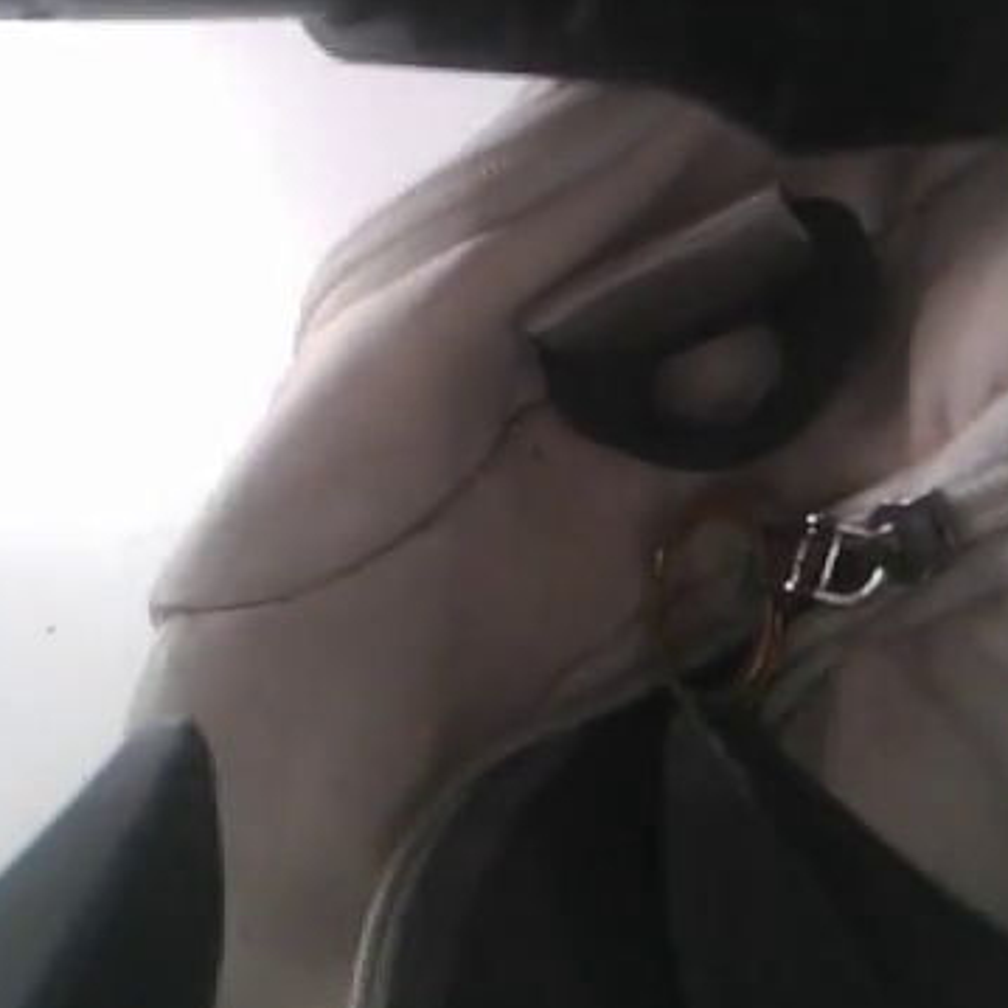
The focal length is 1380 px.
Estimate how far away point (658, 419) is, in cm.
18.4
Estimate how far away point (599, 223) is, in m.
0.179
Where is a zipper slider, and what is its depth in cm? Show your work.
Position in the image: (849, 560)
Edge pixels: (790, 569), (955, 539)
Size in the image = sqrt((955 - 790)^2 + (569 - 539)^2) = 168 px
Actual size: about 1.9 cm
Distance from the camera = focal length * actual size / size in the image = 1380 * 1.9 / 168 = 15.6 cm
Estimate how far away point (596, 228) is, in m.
0.179
